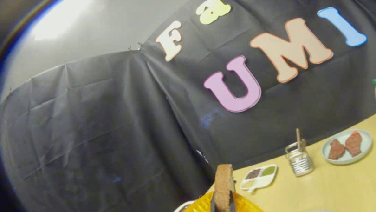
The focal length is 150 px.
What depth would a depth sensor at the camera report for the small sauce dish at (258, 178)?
Around 53.2 cm.

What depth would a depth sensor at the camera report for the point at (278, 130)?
Around 75.6 cm.

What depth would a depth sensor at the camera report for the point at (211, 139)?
Around 105.4 cm.

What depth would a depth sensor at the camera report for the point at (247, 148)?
Around 88.3 cm.

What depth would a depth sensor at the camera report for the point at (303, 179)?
Around 35.3 cm.

